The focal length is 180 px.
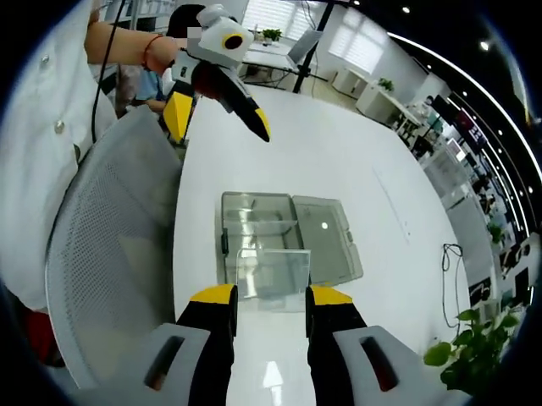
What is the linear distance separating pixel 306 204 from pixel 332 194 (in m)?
0.11

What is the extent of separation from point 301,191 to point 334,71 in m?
5.15

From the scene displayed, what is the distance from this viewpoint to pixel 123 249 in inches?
7.26

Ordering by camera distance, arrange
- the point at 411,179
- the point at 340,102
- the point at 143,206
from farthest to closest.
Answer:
the point at 340,102 → the point at 411,179 → the point at 143,206

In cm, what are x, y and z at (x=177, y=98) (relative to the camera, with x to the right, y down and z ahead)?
(-8.2, -9.5, 12.0)

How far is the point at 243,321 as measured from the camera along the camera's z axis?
0.716ft

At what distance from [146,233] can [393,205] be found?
2.043ft

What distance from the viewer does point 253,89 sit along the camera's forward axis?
62.5cm

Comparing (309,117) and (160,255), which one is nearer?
(160,255)

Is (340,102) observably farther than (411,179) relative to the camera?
Yes

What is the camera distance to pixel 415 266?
0.36 m

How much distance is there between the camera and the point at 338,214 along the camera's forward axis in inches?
13.35

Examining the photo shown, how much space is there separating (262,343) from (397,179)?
688mm

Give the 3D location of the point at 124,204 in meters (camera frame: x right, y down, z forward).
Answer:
(-0.216, -0.004, 0.199)

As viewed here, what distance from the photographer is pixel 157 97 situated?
0.64 m

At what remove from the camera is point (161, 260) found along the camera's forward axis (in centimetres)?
25.3

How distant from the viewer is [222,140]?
401 mm
